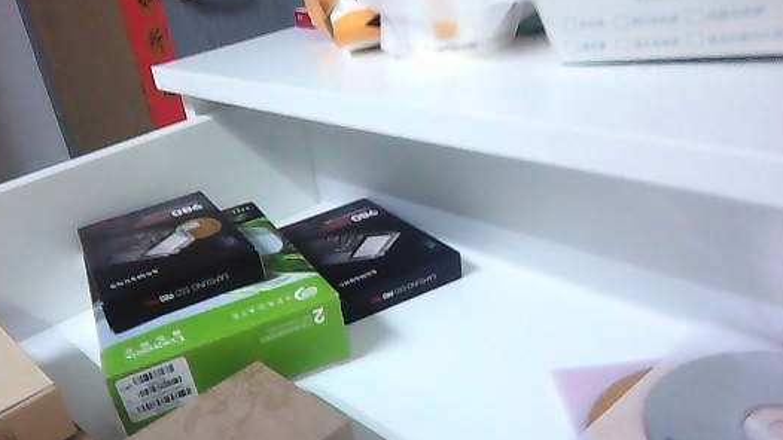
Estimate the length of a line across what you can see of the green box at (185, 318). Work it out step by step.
Physical span ≈ 13.4 cm
Edge pixels: (100, 348), (317, 273)
Apparent span = √((317 - 100)² + (348 - 273)²) = 230 px
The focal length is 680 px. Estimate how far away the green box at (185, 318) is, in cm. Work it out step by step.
Distance from the camera = focal length · physical span / apparent span = 680 · 13.4 / 230 = 39.6 cm
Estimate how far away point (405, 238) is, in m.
0.50
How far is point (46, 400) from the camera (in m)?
0.33
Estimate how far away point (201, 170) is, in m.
0.55
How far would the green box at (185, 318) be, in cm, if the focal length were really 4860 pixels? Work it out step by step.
Distance from the camera = focal length · physical span / apparent span = 4860 · 13.4 / 230 = 283.1 cm
